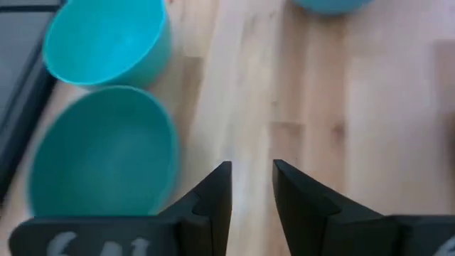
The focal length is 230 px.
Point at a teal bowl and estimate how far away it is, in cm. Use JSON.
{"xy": [108, 46], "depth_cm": 31.9}
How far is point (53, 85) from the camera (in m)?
0.339
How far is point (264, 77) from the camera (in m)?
0.285
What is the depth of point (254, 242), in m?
0.225
